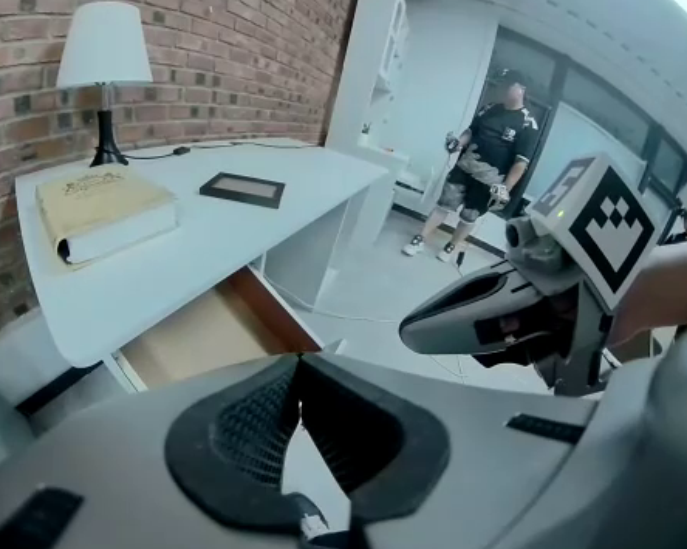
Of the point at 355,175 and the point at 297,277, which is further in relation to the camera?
the point at 297,277

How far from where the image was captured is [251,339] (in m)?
0.475

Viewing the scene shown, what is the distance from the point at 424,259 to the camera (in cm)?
205.4

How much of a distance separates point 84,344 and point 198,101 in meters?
0.856

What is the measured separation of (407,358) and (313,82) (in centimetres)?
164.8

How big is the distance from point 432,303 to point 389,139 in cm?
266.1

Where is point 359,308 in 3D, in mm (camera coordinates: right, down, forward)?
(92, 191, 1333)

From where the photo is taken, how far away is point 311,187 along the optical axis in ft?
1.780

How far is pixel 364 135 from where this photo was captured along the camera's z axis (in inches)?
66.44

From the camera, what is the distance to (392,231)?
7.568 ft

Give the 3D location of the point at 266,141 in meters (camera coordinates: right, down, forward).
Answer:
(-0.332, -0.609, 0.920)

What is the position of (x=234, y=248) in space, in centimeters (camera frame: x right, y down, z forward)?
(-13.8, -3.2, 27.4)

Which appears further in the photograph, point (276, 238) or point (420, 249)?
point (420, 249)

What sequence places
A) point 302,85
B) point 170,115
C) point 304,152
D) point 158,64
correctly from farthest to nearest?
point 302,85 → point 304,152 → point 170,115 → point 158,64

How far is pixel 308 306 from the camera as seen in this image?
118.6cm

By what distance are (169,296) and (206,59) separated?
85.5cm

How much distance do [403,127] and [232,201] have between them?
255.0cm

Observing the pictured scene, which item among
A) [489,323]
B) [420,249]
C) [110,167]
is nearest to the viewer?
[489,323]

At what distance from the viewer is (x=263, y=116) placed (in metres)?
0.927

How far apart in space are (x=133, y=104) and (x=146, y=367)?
0.692 metres

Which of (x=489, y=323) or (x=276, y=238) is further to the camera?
(x=276, y=238)

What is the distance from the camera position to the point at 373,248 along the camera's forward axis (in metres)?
1.924

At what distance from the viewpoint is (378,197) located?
1633mm
